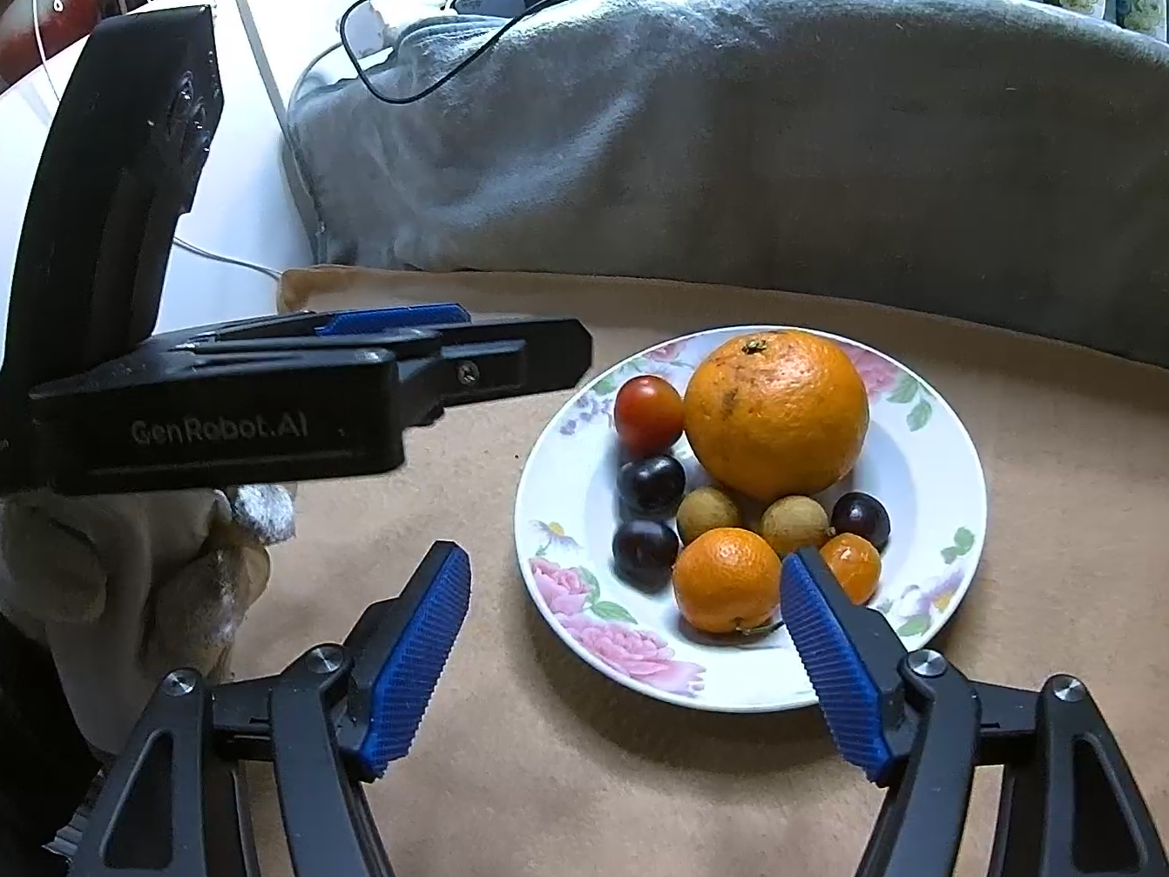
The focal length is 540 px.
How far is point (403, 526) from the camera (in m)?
0.248
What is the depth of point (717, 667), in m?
0.151
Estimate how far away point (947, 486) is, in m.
0.174
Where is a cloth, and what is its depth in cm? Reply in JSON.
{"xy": [889, 141], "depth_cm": 20.4}
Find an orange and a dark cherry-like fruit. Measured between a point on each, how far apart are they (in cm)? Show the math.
Orange: at (773, 404), depth ≈ 17.9 cm
Dark cherry-like fruit: at (861, 515), depth ≈ 17.9 cm
Gap in the image plane ≈ 5.3 cm
Depth gap = 17.9 − 17.9 = 0.0 cm
Distance = √(gap in the image plane² + depth gap²) = √(5.3² + 0.0²) = 5.3 cm
